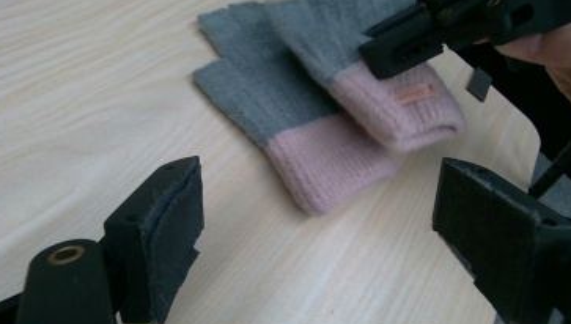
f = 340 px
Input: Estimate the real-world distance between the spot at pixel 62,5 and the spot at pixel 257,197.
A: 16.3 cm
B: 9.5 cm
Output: A
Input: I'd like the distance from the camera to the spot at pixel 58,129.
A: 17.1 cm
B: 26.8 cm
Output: A
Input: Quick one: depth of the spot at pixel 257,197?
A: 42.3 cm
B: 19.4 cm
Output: B
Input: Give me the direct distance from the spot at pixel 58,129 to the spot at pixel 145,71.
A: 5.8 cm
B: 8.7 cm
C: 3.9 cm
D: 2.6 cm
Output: A
